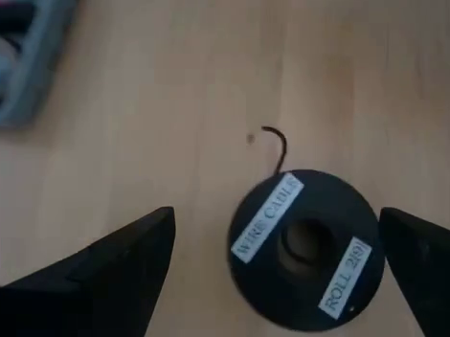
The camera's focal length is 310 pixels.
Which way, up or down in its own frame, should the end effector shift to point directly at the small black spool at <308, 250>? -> Down
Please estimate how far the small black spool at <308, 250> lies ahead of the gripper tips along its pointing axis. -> 1.7 cm
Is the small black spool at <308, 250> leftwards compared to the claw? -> No
